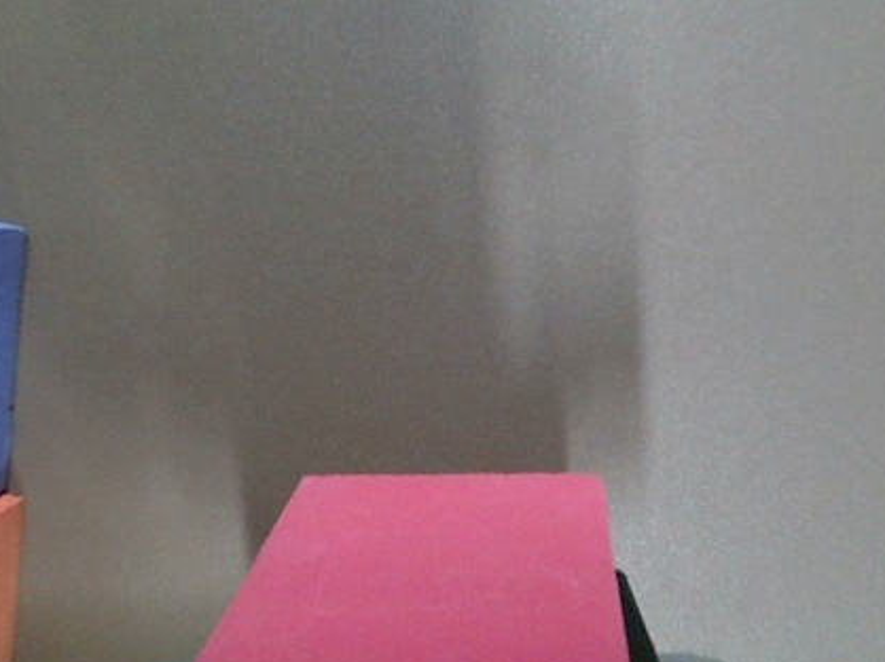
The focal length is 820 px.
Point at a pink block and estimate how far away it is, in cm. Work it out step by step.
Position in the image: (416, 650)
Opposite edges: (210, 641), (623, 641)
Size in the image = 623 - 210 = 413 px
Actual size ≈ 5.9 cm
Depth = focal length · actual size / size in the image = 820 · 5.9 / 413 = 11.7 cm
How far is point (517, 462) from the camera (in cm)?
18.6
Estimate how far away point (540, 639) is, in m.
0.118
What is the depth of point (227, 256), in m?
0.180
